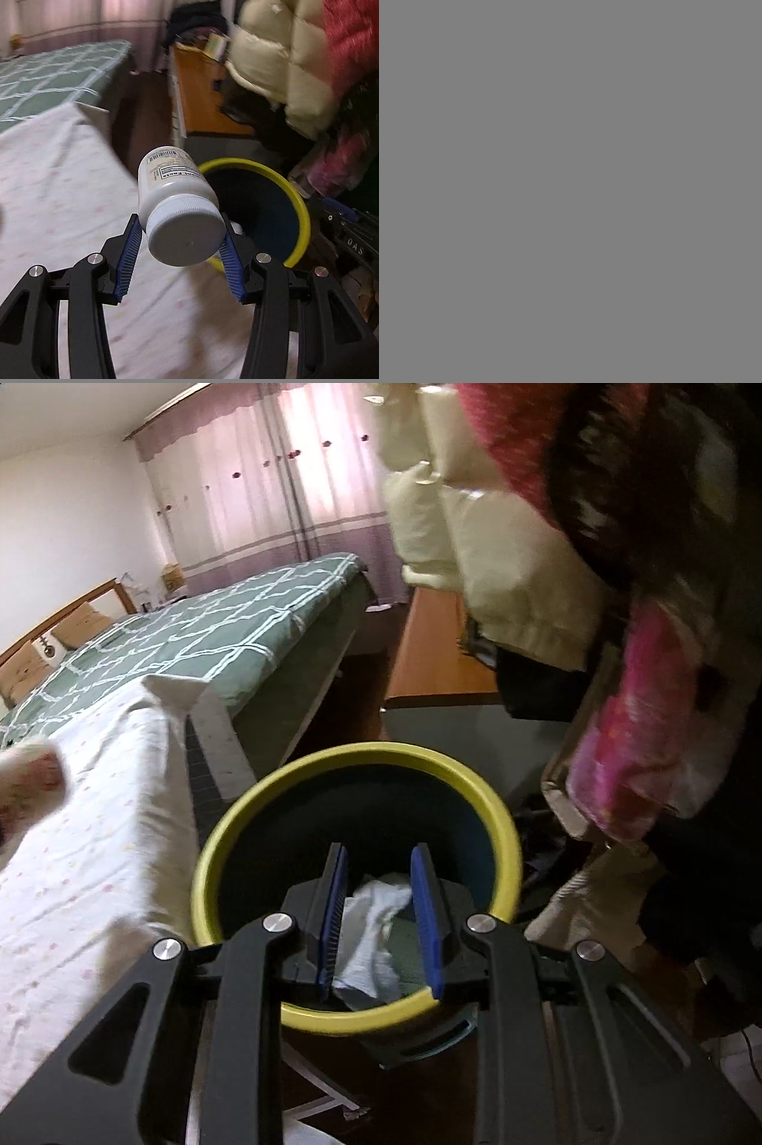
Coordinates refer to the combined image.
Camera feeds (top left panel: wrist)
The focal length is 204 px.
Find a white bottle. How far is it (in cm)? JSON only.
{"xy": [175, 204], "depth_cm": 9.6}
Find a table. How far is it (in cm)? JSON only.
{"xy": [79, 184], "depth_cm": 25.6}
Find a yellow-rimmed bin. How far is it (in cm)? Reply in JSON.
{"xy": [299, 204], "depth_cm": 32.0}
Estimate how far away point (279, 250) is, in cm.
32.3
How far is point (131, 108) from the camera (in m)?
2.042
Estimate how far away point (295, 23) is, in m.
0.242
